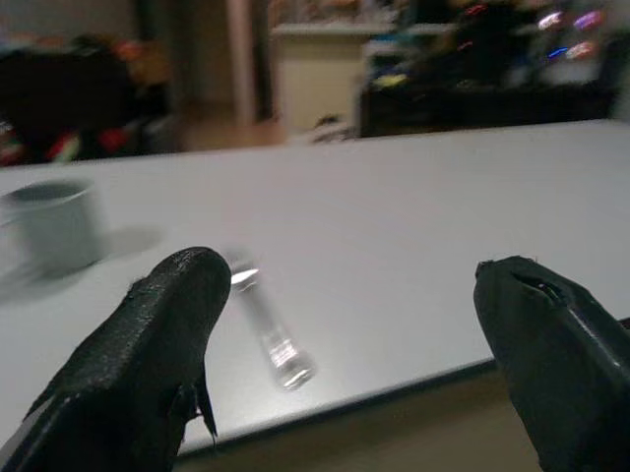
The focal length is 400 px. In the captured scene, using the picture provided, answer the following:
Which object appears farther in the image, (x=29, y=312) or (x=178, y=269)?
(x=29, y=312)

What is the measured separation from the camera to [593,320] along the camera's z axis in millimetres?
68

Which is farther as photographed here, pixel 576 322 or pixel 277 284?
pixel 277 284

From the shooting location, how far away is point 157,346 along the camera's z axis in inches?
2.51

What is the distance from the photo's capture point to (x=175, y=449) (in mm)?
69

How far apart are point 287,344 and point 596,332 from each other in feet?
0.809

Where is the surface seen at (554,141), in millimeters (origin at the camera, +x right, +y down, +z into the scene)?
(534, -221, 903)

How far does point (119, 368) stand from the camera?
0.057 m

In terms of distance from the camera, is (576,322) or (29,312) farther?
(29,312)

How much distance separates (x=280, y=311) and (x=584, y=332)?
274 mm

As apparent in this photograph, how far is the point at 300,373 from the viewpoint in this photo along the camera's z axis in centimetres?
27.1

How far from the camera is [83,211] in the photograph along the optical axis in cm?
35.7

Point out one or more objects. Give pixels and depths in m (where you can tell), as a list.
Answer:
- fork (264, 330): 0.305 m
- mug (51, 222)

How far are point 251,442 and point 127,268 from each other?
0.223m

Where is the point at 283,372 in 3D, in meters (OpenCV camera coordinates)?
(-0.024, 0.091, 0.272)

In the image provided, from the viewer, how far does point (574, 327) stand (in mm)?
67

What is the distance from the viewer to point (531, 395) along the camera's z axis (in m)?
0.077

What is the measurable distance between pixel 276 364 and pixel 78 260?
0.223 m
